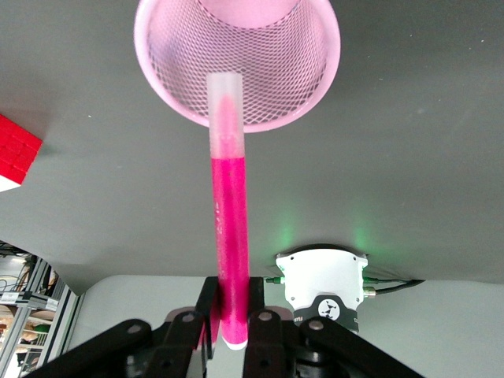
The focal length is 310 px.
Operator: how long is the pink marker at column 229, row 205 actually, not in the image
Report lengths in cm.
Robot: Roughly 13cm.
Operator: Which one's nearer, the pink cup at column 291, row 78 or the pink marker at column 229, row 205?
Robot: The pink marker.
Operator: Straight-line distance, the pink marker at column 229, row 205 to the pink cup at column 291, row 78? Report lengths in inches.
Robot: Roughly 3in.
